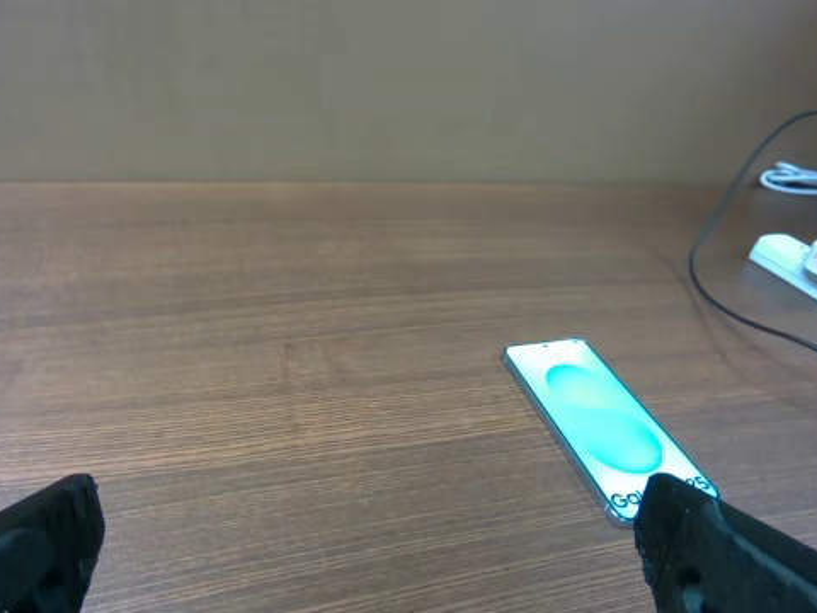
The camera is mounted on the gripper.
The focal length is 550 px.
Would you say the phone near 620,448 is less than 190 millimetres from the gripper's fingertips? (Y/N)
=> N
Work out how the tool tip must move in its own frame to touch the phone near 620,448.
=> right by 147 millimetres / down by 148 millimetres / forward by 188 millimetres
